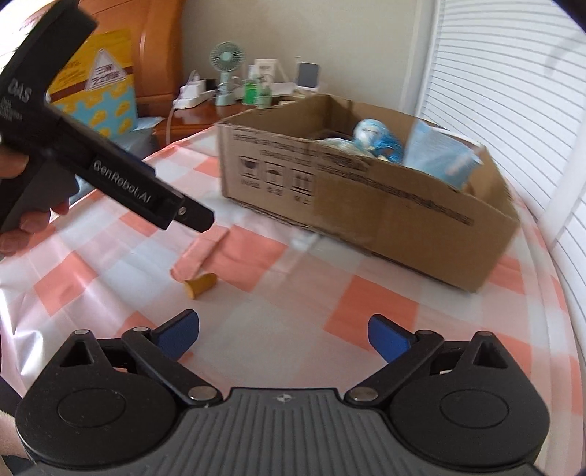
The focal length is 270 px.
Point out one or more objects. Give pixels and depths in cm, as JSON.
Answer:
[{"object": "small tan cylinder", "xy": [200, 285], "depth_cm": 17.8}]

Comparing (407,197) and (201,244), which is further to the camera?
(201,244)

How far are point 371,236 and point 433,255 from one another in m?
0.051

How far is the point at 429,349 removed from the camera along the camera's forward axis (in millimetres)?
72

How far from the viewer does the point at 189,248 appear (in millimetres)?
212

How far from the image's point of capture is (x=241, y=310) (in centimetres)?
17.2

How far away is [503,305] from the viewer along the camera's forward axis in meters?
0.173

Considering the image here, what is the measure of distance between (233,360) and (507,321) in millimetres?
210

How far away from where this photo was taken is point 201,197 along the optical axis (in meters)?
0.267

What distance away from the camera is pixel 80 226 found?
22.5cm

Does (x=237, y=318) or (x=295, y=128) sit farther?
(x=295, y=128)

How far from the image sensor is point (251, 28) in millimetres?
716

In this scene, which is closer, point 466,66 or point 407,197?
point 407,197

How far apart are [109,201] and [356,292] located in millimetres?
272

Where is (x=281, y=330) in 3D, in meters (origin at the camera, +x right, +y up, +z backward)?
(-0.002, -0.048, -0.162)

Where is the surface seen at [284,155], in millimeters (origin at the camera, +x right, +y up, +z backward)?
(0, 72, -197)

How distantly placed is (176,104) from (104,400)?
34.67 inches

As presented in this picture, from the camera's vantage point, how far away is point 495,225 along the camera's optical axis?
0.461 ft
